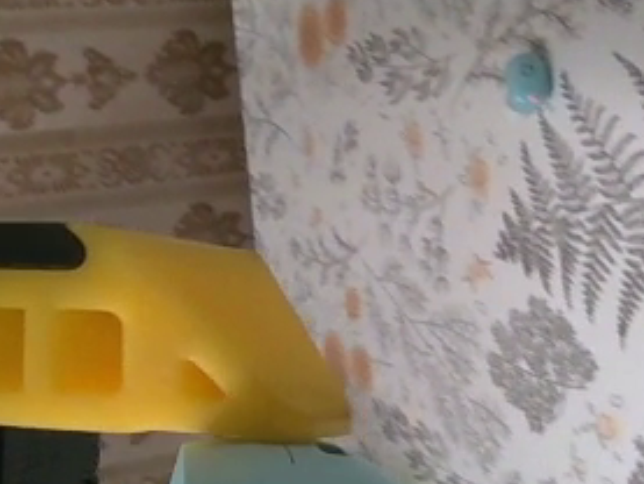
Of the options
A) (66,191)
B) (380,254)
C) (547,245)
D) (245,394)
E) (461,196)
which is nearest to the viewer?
(245,394)

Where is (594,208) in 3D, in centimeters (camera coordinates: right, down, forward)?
(9.8, -1.2, 33.2)

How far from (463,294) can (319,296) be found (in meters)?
0.184

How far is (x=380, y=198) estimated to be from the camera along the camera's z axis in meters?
0.494

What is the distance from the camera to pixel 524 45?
359 mm

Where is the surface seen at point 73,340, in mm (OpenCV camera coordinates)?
(-31, 12, 110)

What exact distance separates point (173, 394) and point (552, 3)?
27.5 cm

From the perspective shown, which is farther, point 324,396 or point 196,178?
point 196,178

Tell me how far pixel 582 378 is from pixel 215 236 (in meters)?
0.469

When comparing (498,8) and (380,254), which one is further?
(380,254)

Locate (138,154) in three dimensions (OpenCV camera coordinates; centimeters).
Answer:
(-15.0, -7.1, 74.3)

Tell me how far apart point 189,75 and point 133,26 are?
59 millimetres

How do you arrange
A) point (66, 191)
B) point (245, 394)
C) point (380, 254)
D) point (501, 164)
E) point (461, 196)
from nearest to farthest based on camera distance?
1. point (245, 394)
2. point (501, 164)
3. point (461, 196)
4. point (380, 254)
5. point (66, 191)

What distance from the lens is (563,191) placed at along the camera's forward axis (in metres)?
0.347

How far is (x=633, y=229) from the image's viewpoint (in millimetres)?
314

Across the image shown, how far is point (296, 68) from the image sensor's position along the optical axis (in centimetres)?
58.2

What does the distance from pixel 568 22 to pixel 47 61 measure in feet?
1.596

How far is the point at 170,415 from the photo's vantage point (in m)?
0.106

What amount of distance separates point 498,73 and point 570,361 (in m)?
0.120

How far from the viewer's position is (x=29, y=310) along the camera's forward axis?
11.1cm

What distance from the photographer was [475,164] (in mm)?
402

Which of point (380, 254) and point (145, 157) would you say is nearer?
point (380, 254)

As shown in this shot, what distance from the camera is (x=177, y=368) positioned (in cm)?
10.6
